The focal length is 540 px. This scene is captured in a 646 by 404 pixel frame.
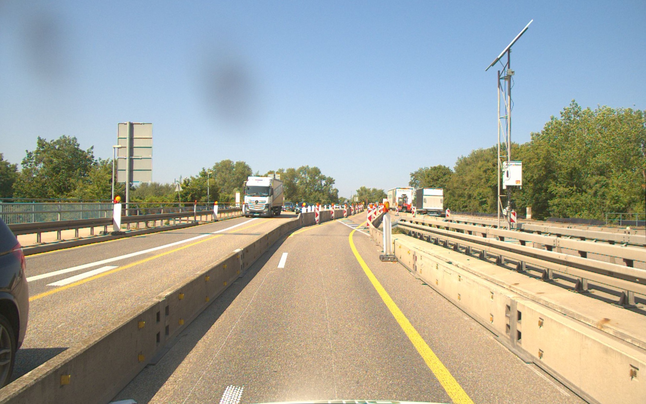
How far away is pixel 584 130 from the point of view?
5899 centimetres

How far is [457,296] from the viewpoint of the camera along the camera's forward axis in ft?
27.6

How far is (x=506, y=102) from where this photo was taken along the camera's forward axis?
1680 cm

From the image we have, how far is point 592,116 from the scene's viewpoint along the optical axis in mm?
59937

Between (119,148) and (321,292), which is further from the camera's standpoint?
(119,148)

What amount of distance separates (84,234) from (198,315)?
16306 mm

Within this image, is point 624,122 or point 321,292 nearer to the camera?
point 321,292

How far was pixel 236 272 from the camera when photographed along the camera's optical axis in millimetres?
10378

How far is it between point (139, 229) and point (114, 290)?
55.9ft

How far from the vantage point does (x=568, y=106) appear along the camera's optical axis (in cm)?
5849

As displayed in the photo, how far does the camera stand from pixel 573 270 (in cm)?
889

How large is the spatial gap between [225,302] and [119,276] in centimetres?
370

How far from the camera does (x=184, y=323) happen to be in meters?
6.22

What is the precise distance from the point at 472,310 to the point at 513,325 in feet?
5.17

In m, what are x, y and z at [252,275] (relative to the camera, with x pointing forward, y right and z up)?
(11.32, -1.58, -1.53)

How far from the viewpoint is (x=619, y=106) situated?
177ft

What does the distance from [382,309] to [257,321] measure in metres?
1.90

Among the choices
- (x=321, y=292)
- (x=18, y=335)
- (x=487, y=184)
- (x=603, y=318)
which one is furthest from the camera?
(x=487, y=184)

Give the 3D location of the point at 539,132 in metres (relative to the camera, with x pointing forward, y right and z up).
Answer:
(62.89, 24.48, 7.29)

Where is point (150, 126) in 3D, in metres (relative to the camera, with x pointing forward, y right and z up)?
(37.14, -12.13, 4.74)

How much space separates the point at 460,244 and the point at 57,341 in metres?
15.2

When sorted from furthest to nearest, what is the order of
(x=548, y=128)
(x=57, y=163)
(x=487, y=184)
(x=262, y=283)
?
1. (x=487, y=184)
2. (x=548, y=128)
3. (x=57, y=163)
4. (x=262, y=283)

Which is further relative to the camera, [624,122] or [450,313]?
[624,122]
